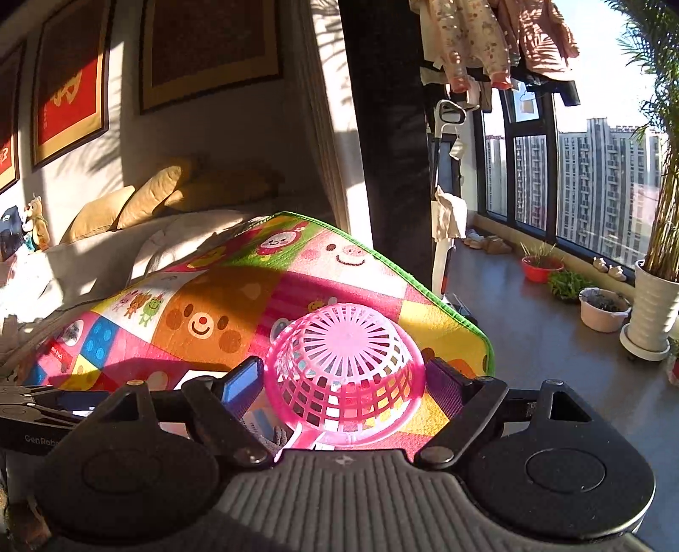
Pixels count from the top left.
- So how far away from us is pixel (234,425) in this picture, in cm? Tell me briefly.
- The depth of pixel (234,425) is 6.7 centimeters.
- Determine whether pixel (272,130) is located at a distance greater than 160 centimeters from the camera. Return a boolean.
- False
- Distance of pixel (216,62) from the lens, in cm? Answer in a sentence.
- Relative to the camera, pixel (216,62) sits at a depth of 101.5 centimeters.
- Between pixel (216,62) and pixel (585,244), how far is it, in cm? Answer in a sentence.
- Measured point to point, pixel (585,244) and pixel (216,62) are 265.0 centimeters apart.
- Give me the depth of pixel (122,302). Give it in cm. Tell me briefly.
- Pixel (122,302) is at a depth of 54.7 centimeters.
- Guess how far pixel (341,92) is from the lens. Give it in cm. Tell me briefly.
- The camera sees pixel (341,92) at a depth of 71.4 centimeters.
